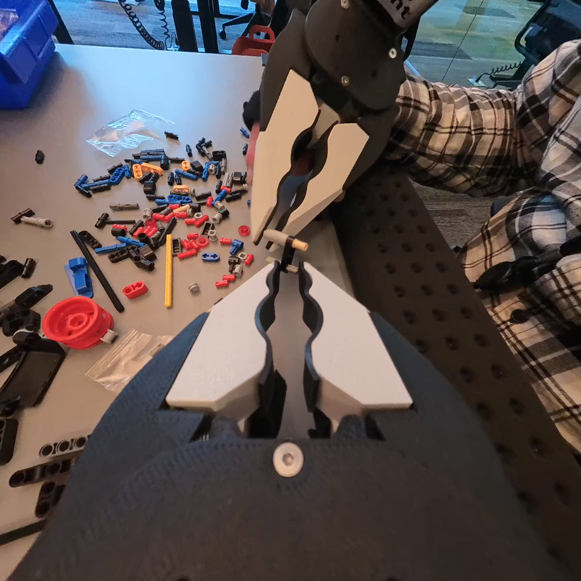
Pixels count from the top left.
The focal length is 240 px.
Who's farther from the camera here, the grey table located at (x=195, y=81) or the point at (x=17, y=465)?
the grey table located at (x=195, y=81)
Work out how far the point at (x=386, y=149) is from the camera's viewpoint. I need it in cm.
26.2 centimeters
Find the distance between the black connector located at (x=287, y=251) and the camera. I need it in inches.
5.9 inches
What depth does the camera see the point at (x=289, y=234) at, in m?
0.161 meters
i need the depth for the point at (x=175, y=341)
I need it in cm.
8.2 centimeters
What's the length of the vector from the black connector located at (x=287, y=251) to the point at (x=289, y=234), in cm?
1.7 centimeters
